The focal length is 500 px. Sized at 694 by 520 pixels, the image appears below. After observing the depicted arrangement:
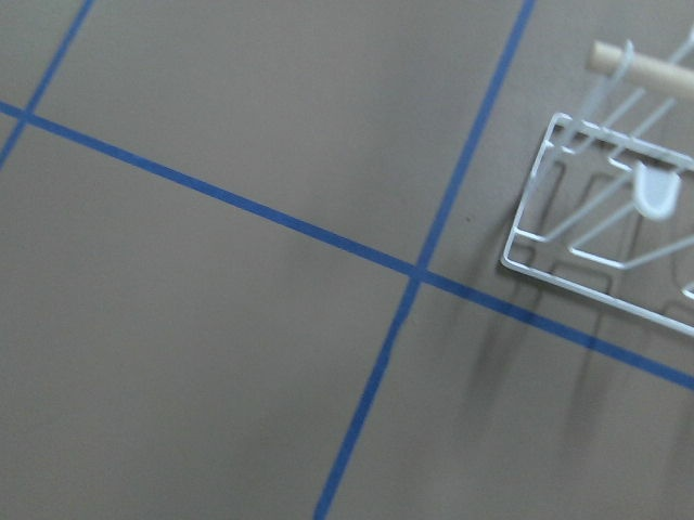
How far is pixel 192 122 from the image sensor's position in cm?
45.2

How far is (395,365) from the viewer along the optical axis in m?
0.39

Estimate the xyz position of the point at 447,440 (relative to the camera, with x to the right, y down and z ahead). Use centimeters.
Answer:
(7.4, 13.6, 37.3)

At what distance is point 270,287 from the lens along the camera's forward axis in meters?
0.41

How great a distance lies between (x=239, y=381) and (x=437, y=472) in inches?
6.53

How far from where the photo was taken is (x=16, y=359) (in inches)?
16.46

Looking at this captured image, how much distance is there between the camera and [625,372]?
372 mm

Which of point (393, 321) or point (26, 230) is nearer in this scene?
point (393, 321)

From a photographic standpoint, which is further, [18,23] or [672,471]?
[18,23]

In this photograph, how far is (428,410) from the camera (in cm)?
37.9

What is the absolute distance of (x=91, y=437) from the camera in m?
0.40

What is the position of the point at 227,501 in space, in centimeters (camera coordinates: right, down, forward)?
(-9.1, 18.3, 37.8)

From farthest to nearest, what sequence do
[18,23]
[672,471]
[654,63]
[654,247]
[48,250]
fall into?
[18,23], [48,250], [654,247], [672,471], [654,63]

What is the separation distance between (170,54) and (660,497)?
0.54m

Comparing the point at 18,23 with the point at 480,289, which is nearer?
the point at 480,289

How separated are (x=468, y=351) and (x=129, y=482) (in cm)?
28.1

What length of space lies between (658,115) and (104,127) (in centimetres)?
48.0

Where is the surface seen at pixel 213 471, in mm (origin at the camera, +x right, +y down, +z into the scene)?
(-104, 164, 384)

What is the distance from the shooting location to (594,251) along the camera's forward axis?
393 mm

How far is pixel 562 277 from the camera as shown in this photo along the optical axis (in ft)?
1.28

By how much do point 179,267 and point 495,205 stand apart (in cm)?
26.7

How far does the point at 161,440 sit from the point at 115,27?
15.16 inches

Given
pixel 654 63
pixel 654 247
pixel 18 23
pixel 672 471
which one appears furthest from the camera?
pixel 18 23
